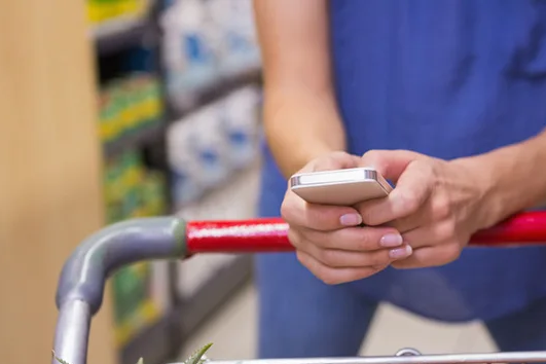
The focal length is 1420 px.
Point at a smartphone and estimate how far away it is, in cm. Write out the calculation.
Location: (340, 186)
Endpoints: (290, 187), (392, 185)
Size in the image = √((392 - 290)² + (187 - 185)²) = 102 px
Actual size ≈ 8.2 cm
Distance from the camera = focal length × actual size / size in the image = 1420 × 8.2 / 102 = 114.2 cm
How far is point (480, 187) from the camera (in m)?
1.322
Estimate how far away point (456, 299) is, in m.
1.601
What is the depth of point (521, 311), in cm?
160.4
